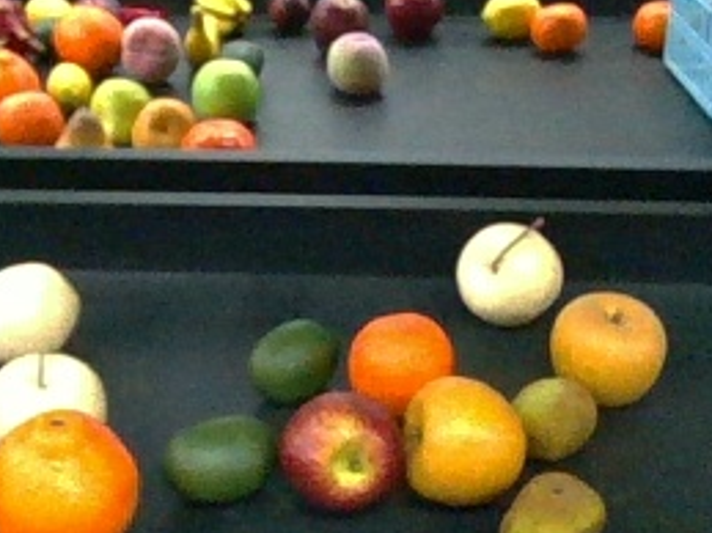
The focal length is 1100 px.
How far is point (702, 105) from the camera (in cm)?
143.5
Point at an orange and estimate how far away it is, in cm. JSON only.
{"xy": [402, 358], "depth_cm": 80.5}
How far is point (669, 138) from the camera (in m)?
1.362
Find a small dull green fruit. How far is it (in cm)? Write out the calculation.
Position in the image: (553, 413)
Edges: (545, 376), (571, 455)
Apparent size = sqrt((571 - 545)**2 + (455 - 376)**2) = 83 px
Real size ~ 5.9 cm
Distance = focal length * real size / apparent size = 1100 * 5.9 / 83 = 78.2 cm
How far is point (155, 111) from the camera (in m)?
1.276
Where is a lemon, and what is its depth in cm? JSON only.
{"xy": [512, 17], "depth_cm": 169.5}
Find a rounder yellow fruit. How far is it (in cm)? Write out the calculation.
Position in the image: (608, 347)
Edges: (559, 309), (657, 379)
Apparent size = sqrt((657 - 559)**2 + (379 - 309)**2) = 120 px
Real size ~ 9.3 cm
Distance = focal length * real size / apparent size = 1100 * 9.3 / 120 = 85.2 cm
